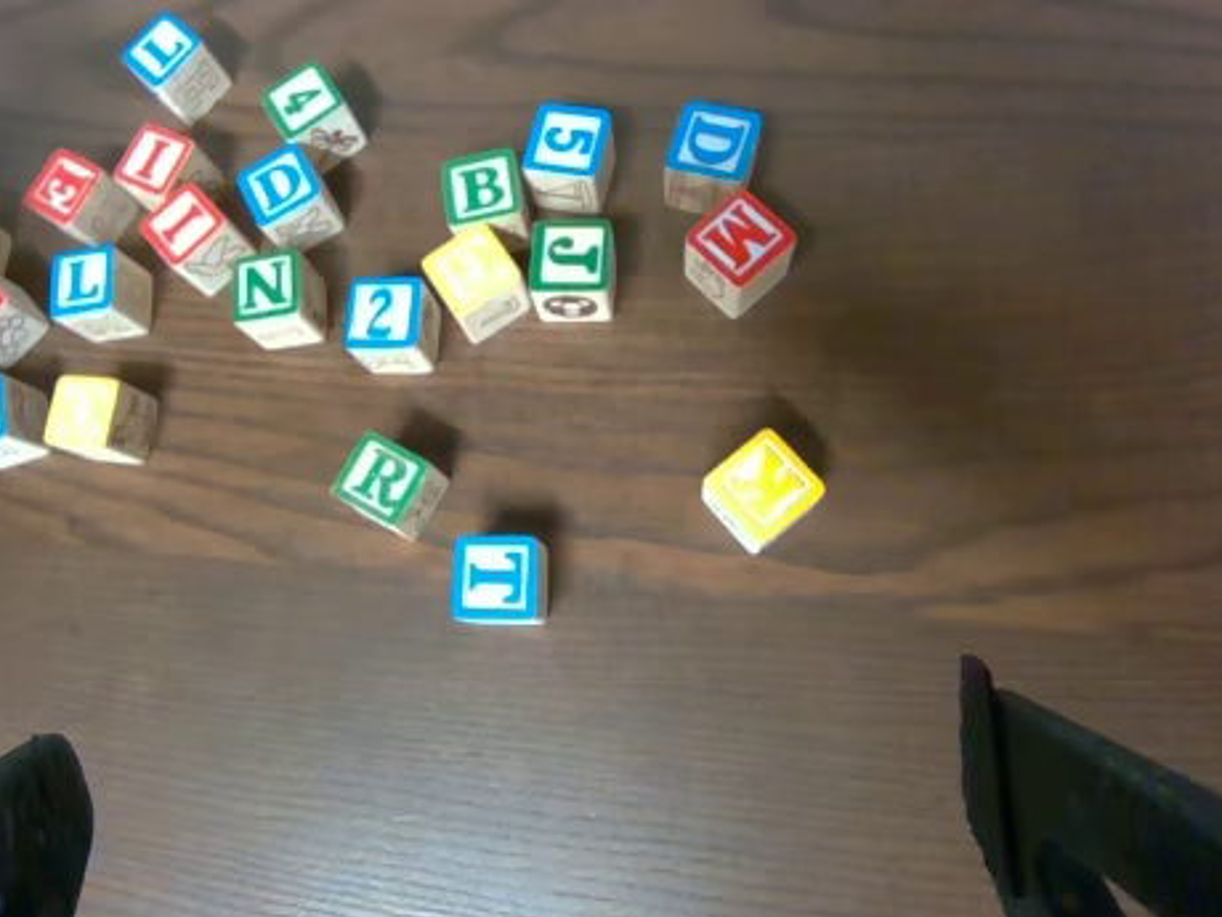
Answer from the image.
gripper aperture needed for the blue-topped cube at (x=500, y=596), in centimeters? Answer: Around 3.2 cm across.
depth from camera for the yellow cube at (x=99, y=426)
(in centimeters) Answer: 35.3 cm or so.
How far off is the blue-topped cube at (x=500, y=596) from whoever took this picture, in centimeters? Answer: Around 30.6 cm.
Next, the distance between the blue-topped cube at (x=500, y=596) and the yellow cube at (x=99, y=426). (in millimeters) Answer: About 183 mm.
